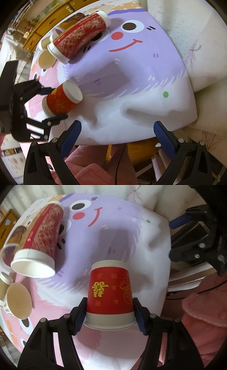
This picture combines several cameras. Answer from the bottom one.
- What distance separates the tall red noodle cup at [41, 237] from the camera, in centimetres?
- 9.1 cm
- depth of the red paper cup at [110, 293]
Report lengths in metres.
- 0.090 m
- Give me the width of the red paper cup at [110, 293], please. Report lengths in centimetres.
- 5.3 cm
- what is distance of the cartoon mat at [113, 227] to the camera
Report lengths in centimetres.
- 18.3 cm
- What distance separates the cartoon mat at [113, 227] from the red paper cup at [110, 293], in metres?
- 0.160 m
